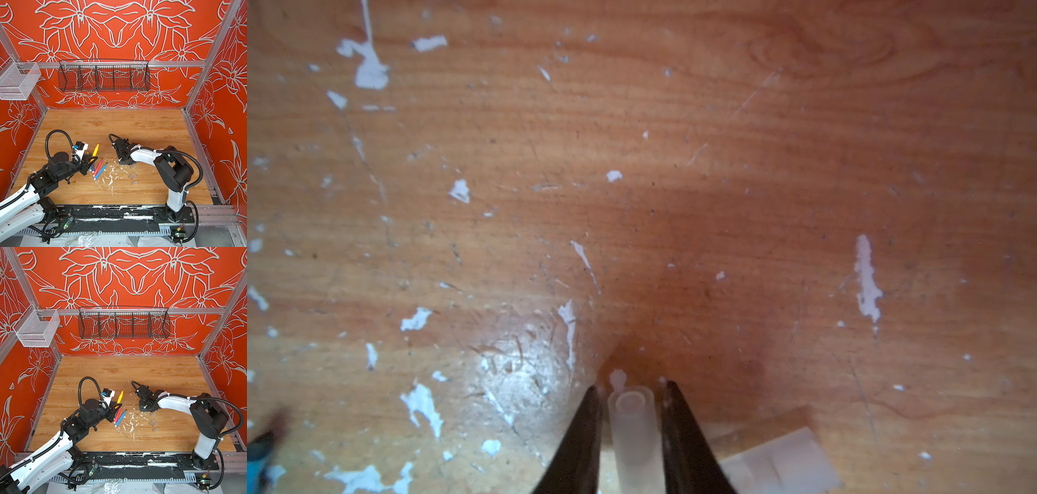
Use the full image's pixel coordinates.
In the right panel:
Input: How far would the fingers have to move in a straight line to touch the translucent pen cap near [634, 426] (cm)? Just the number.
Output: 0.9
